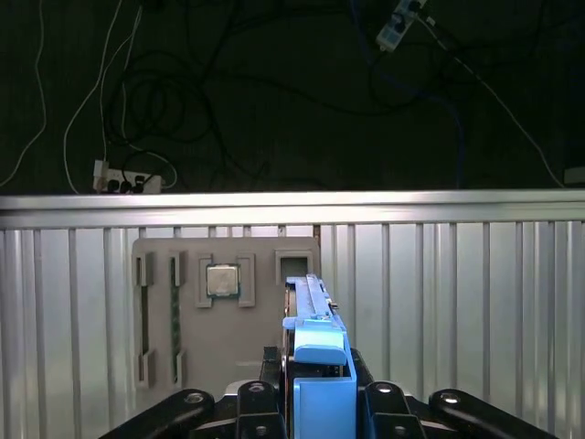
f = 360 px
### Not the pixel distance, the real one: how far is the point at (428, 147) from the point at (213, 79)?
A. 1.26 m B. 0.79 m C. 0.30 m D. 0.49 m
B

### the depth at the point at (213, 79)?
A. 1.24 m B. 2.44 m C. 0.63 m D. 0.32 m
A

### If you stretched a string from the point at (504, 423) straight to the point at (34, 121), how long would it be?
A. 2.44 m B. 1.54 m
B

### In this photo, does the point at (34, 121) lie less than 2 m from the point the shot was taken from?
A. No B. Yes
B

